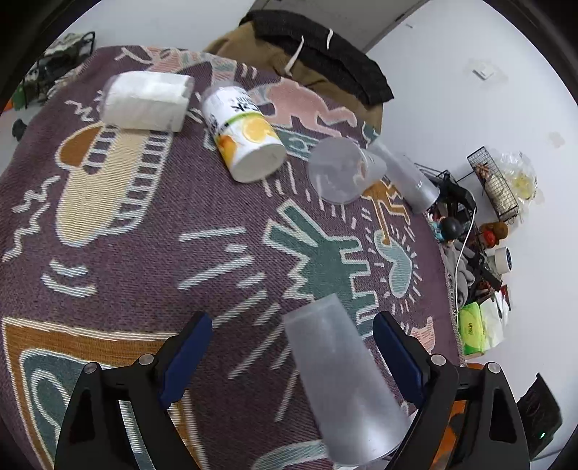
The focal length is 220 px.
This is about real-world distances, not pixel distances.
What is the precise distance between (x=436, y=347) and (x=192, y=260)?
441 millimetres

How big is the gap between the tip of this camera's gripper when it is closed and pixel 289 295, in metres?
0.09

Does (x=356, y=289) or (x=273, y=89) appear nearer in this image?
(x=356, y=289)

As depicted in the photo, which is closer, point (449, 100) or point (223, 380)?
point (223, 380)

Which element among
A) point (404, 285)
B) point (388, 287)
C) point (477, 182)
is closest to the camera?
point (388, 287)

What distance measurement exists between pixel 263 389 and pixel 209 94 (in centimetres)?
30.9

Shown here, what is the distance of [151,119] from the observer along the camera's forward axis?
170mm

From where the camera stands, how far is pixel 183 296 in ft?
0.53

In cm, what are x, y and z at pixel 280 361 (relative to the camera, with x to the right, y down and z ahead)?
(-0.9, 10.0, 18.4)

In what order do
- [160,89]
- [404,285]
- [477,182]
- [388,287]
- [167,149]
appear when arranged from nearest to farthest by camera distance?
[160,89], [167,149], [388,287], [404,285], [477,182]

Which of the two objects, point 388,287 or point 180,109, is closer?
point 180,109

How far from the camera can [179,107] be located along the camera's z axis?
16.8 cm

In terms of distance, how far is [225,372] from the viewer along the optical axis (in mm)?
156

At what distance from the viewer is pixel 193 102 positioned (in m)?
0.24

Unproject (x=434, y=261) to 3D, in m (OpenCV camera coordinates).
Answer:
(0.324, 0.024, 0.428)

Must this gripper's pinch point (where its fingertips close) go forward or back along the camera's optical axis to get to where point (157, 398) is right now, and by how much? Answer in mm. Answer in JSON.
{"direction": "back", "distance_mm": 81}

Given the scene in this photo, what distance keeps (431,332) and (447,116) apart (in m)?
1.02

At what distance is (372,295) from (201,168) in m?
0.26

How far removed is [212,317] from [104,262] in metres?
0.10

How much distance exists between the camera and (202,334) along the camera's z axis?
0.317ft

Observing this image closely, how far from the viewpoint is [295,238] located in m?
0.24

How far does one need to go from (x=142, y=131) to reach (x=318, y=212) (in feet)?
0.80

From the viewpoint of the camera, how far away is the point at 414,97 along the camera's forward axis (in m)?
0.86

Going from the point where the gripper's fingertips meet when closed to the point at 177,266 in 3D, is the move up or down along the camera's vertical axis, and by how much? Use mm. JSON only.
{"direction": "up", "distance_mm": 22}

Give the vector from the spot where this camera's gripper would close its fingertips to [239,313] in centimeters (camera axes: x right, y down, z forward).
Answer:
(-4.4, 1.8, 5.2)

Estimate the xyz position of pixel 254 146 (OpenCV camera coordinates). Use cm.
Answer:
(-3.3, -9.5, 18.6)

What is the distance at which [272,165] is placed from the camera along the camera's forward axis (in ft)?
0.77
